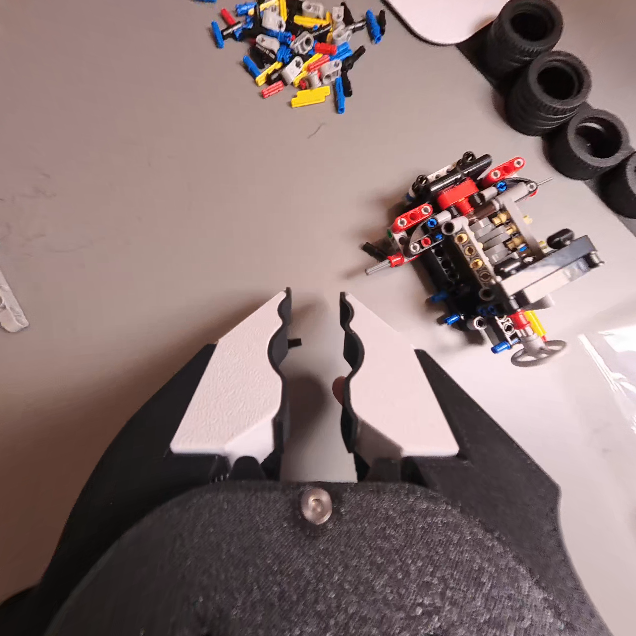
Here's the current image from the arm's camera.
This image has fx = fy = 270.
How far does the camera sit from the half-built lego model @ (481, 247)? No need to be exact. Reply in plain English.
15 cm, roughly.
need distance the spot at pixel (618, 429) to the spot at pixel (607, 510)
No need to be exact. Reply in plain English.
I get 5 cm.
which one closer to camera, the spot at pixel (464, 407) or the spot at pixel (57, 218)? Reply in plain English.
Going with the spot at pixel (464, 407).
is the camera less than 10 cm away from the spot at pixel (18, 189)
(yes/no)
no
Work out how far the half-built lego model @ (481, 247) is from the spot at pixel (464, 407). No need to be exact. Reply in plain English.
It's about 11 cm.
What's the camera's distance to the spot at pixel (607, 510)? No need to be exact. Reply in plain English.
I'd estimate 16 cm.
